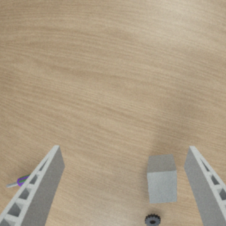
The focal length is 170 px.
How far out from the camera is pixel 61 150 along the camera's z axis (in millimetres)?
224

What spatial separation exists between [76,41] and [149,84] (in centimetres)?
10.7

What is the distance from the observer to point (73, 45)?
0.201 m

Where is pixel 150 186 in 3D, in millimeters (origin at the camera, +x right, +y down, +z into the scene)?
(37, 73, 152)

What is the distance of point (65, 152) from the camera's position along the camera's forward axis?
223 mm

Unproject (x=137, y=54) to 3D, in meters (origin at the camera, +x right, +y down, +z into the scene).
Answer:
(0.027, -0.067, 0.183)

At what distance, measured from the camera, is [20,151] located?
24.7cm

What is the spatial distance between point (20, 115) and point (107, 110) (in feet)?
0.474

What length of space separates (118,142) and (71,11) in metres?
0.187

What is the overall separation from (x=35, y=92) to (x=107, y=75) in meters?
0.111

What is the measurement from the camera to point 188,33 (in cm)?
16.4

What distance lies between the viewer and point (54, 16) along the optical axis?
0.665 ft

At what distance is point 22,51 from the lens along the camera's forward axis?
22.3 centimetres

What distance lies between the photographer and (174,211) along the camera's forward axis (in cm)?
19.5
